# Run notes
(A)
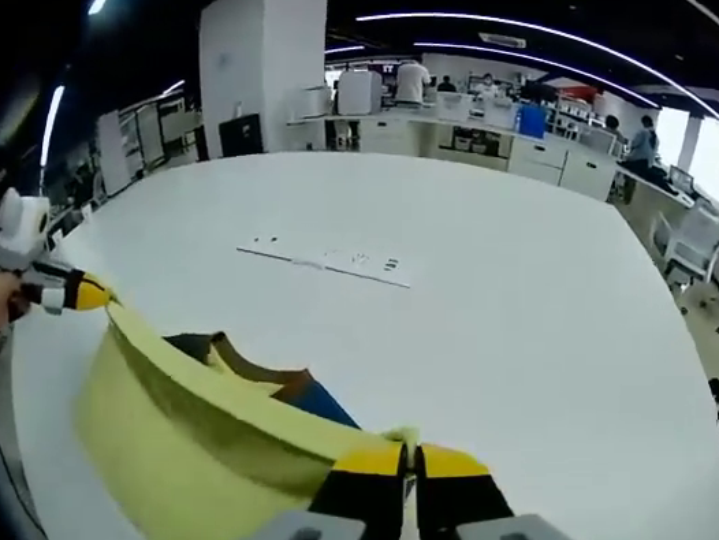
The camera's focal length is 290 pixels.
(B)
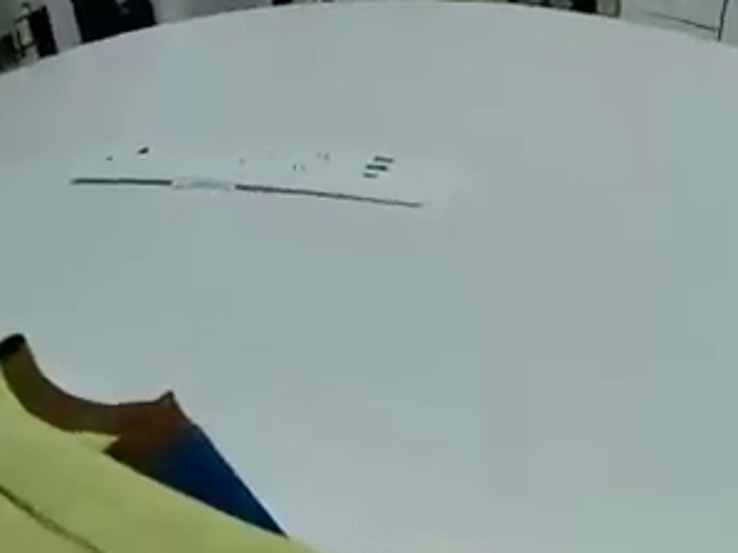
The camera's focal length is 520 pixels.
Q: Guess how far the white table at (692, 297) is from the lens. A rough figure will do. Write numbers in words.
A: One hundred ninety-eight millimetres
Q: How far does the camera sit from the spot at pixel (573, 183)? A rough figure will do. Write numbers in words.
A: Two hundred seventy-seven millimetres
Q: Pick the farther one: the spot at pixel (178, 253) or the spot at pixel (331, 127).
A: The spot at pixel (331, 127)
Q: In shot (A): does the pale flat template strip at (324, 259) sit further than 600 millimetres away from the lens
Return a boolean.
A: False
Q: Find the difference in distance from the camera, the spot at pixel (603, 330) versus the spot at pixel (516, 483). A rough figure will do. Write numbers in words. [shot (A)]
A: One hundred four millimetres
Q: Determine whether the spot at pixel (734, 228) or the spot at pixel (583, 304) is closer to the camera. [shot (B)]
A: The spot at pixel (583, 304)
